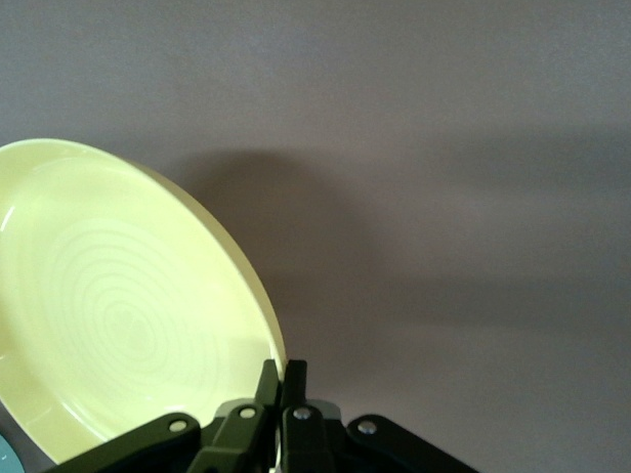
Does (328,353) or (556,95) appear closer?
(556,95)

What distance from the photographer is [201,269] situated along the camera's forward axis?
170mm

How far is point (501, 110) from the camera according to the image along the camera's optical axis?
8.51 inches

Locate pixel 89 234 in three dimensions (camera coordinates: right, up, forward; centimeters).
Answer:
(-10.5, 0.1, 18.3)

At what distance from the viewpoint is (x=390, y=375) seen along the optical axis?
0.281 metres

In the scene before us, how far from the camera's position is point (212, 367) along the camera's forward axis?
187 mm

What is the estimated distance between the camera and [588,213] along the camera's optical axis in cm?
22.7

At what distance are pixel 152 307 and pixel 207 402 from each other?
5.4cm

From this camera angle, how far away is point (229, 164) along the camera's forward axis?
249 mm

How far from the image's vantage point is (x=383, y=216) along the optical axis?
245 millimetres

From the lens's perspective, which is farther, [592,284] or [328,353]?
[328,353]

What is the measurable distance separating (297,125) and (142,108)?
0.098 metres

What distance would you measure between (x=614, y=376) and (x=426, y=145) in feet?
0.645

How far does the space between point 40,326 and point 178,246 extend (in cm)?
10.9

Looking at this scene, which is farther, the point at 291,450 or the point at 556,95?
the point at 556,95

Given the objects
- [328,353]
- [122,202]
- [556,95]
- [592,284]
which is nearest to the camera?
[122,202]

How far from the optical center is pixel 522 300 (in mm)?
249

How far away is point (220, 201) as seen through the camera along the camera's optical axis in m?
0.258

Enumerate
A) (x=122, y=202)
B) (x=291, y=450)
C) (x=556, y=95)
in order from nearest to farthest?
(x=291, y=450) → (x=122, y=202) → (x=556, y=95)

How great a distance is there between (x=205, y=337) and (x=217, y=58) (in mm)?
157

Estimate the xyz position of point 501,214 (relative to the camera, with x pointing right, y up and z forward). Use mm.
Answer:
(110, 13, 234)

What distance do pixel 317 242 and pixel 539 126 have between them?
0.469 feet

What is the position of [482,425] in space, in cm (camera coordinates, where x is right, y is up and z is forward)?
(12.1, -13.7, 28.3)
